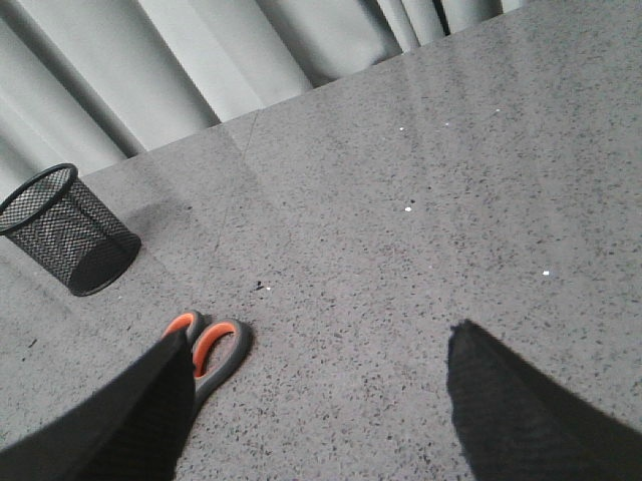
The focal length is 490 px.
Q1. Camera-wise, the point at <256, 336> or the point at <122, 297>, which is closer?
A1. point at <256, 336>

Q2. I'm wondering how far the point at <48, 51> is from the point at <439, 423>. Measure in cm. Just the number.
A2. 62

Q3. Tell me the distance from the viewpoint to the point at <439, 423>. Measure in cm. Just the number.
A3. 24

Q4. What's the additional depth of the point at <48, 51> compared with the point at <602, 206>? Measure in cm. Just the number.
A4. 32

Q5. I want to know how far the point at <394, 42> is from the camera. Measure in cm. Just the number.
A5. 58

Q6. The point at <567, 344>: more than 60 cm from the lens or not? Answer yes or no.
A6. no

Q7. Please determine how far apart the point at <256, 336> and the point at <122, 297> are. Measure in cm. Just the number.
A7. 17

